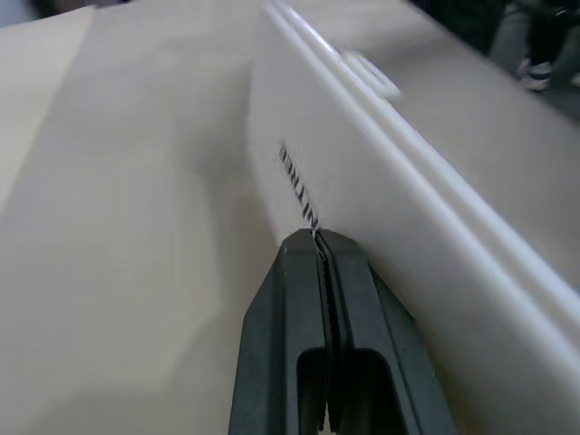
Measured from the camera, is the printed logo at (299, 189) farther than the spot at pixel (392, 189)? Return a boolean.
true

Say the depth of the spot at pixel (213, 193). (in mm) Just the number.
218

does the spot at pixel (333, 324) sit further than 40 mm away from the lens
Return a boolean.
true

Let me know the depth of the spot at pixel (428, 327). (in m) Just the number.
0.069

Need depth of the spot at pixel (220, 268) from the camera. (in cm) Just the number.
17.8

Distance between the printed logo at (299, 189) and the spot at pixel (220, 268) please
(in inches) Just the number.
3.1

